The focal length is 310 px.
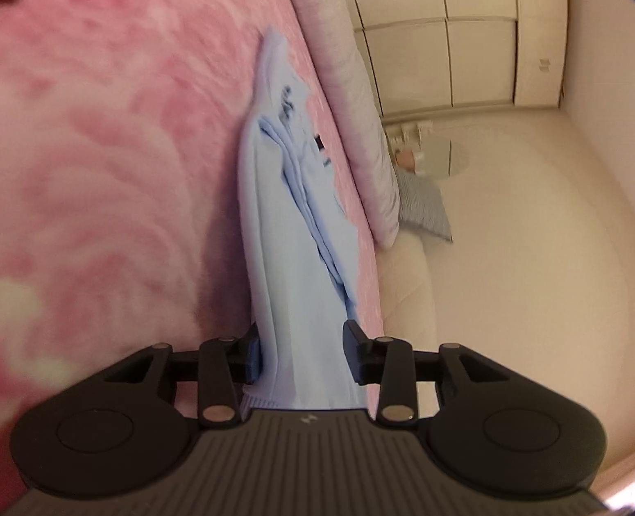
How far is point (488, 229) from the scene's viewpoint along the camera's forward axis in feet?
5.252

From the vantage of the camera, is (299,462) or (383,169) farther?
(383,169)

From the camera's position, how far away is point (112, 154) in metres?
0.089

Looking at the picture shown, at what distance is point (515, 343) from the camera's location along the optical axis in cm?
127.6

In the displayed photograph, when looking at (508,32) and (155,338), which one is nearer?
(155,338)

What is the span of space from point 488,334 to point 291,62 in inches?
57.62

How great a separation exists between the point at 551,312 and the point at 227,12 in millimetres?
1807

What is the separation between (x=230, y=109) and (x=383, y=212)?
1131mm

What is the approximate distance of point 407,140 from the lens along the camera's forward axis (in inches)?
82.00

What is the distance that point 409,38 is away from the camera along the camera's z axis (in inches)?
65.33

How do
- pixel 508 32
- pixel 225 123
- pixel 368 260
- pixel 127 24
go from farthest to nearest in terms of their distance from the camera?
pixel 508 32
pixel 368 260
pixel 225 123
pixel 127 24

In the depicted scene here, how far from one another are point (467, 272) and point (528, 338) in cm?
50.3

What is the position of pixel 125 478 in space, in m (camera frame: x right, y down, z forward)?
(-0.034, 0.040, 0.036)

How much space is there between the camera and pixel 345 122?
876 millimetres

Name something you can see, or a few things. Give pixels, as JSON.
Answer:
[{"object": "hem", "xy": [261, 402]}]

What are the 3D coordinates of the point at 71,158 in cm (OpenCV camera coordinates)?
(-7.7, -3.1, 7.0)

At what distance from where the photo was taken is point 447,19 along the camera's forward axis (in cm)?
147.9

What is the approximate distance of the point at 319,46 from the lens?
25.43 inches
